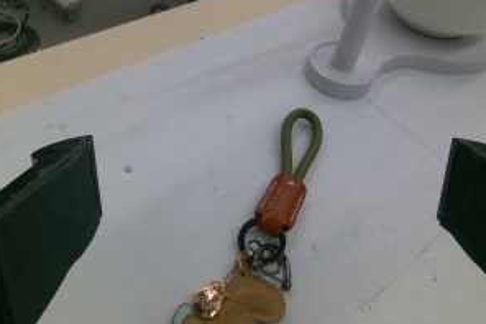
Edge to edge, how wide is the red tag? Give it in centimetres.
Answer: 2 cm.
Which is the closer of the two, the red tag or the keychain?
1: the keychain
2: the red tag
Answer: 1
